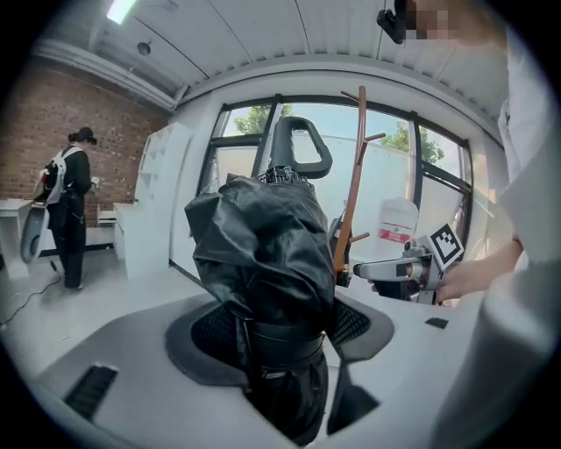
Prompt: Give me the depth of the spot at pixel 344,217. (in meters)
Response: 0.43 m

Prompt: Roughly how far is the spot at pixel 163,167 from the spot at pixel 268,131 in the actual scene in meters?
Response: 1.29 m

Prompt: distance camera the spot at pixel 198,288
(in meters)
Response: 1.32 m

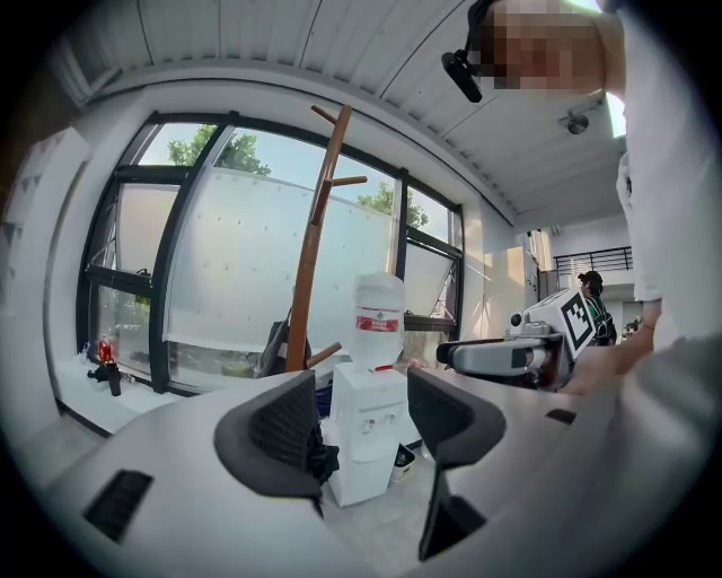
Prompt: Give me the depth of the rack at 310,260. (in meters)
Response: 0.31 m

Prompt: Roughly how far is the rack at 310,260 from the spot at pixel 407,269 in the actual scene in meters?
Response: 1.44 m

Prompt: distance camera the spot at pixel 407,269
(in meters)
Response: 1.64 m

